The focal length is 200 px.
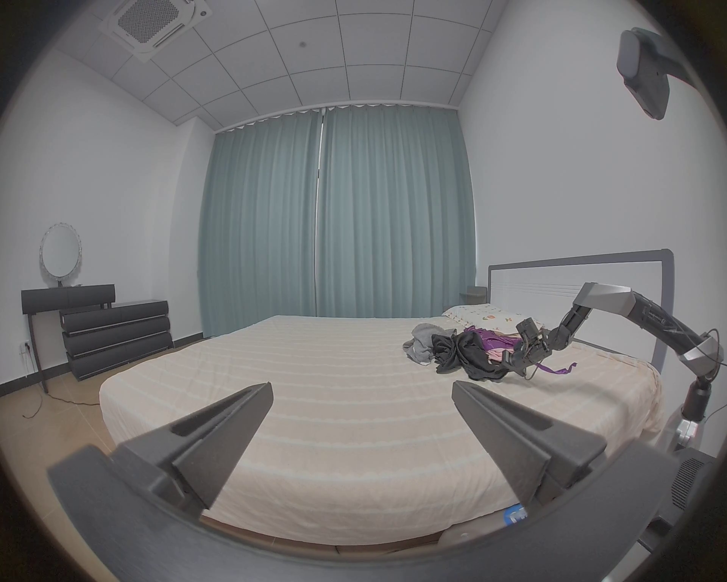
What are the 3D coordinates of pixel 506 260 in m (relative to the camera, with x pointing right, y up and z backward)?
(1.171, 0.245, -1.369)

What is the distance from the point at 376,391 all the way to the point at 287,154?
8.174 ft

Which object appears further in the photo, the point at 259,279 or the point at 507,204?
the point at 259,279

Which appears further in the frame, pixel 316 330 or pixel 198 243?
pixel 198 243

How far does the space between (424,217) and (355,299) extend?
110.2cm

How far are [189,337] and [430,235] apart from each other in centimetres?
306.1

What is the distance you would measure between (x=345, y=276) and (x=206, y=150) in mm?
2636

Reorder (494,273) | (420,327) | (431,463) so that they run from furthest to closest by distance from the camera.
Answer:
1. (494,273)
2. (420,327)
3. (431,463)

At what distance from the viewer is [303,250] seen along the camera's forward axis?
1.958 meters

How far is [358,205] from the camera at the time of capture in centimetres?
191.5

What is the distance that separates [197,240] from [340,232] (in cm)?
189.2

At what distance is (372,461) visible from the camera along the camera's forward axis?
289 millimetres

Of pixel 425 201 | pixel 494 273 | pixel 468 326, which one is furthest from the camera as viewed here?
pixel 425 201

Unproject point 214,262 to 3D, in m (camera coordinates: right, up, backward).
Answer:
(-1.805, 0.353, -2.026)

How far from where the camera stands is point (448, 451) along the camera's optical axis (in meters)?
0.298

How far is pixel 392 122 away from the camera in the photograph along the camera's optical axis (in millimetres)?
1840

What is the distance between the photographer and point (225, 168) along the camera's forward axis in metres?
1.957

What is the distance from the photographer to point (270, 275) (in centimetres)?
198.8

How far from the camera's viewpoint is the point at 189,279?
1912 mm

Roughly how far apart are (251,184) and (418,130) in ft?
6.718

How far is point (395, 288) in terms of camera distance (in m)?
1.950

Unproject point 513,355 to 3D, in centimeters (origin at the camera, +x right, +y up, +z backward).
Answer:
(44.8, -19.2, -47.9)
